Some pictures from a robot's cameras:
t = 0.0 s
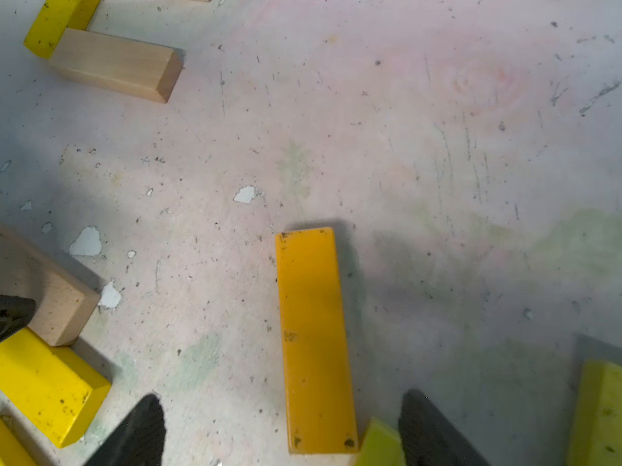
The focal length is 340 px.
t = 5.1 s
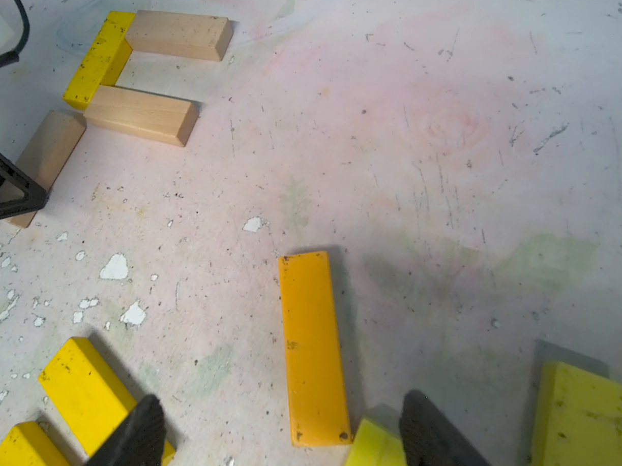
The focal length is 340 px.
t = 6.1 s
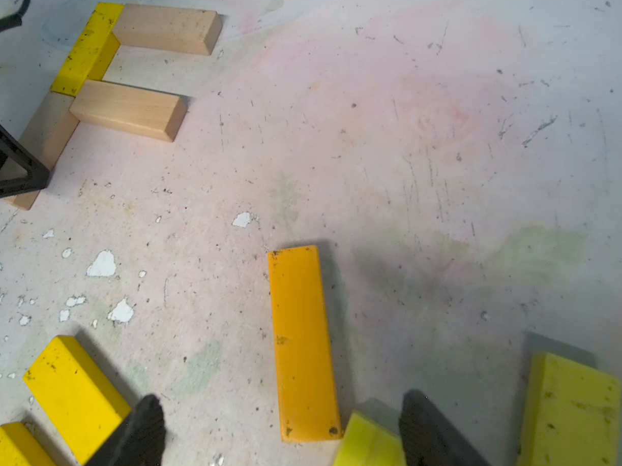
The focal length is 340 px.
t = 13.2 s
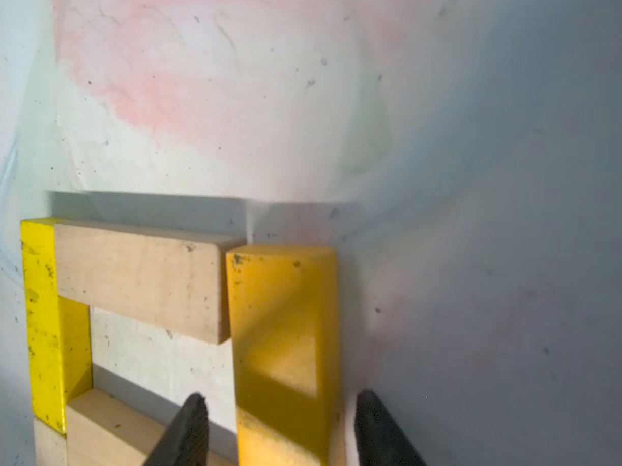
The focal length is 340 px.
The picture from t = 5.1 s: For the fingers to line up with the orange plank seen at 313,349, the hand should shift 21 millimetres right.
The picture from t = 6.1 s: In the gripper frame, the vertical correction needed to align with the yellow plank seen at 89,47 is 73 millimetres up.
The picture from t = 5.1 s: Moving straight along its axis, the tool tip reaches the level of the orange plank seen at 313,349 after 69 millimetres.
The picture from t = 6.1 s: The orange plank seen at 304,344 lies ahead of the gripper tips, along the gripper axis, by 69 millimetres.
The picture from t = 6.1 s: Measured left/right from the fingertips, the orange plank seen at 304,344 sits 16 millimetres right.
